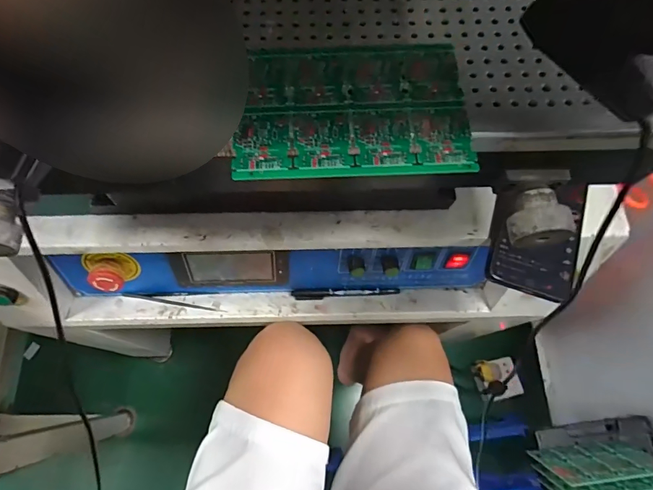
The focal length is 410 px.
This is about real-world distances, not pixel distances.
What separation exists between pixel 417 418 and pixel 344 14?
0.45m

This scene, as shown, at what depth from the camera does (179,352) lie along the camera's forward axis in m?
1.00

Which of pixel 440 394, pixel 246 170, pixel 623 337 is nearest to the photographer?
pixel 246 170

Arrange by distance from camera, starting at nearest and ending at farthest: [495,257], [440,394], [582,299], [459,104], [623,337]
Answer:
[459,104], [495,257], [440,394], [623,337], [582,299]

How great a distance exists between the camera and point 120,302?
511mm

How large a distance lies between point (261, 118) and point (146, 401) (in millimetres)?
986

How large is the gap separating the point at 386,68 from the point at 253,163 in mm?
98

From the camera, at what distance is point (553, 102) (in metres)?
0.24

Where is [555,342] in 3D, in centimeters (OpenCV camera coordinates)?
(51.7, 22.4, 99.4)

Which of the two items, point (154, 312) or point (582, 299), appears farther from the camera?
point (582, 299)

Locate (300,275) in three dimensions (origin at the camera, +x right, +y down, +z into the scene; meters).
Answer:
(-0.033, 0.038, 0.514)

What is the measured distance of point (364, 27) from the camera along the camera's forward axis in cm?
25.3

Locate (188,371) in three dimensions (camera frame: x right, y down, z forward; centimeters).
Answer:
(-34.7, 31.6, 100.6)

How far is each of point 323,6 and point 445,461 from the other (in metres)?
0.48

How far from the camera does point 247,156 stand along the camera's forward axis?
21.5 centimetres

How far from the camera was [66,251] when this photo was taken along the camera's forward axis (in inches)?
15.14

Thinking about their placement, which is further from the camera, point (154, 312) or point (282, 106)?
point (154, 312)

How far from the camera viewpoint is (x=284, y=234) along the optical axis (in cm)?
40.2

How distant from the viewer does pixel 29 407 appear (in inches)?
38.33

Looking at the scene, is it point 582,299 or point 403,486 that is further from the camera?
point 582,299

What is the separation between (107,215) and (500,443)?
3.082ft

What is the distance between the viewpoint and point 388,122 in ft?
0.76

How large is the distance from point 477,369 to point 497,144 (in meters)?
0.92
